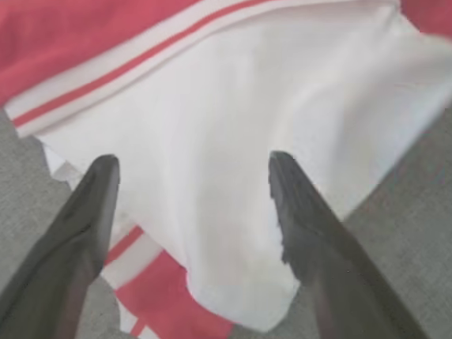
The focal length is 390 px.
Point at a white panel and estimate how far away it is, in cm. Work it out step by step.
Location: (240, 90)
Edge pixels: (150, 238), (337, 3)
Size in pixels = sqrt((337 - 150)**2 + (238 - 3)**2) = 300 px
True size ~ 11.2 cm
Distance = focal length * true size / size in pixels = 390 * 11.2 / 300 = 14.6 cm
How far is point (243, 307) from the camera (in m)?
0.131
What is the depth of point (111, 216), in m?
0.093
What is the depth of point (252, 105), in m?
0.143
